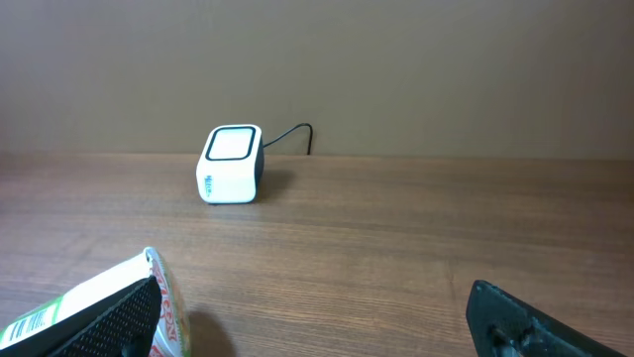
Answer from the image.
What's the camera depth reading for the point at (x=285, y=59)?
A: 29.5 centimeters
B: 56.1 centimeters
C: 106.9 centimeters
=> B
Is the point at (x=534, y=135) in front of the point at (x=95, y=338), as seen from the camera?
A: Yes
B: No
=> B
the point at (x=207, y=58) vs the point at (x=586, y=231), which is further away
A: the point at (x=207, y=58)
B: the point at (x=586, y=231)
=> A
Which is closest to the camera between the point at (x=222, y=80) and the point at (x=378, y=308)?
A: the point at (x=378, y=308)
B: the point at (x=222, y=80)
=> A
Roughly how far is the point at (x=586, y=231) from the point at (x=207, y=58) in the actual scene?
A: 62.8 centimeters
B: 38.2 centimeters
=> A
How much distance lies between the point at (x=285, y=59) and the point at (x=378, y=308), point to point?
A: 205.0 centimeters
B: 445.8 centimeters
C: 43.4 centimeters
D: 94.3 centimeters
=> C
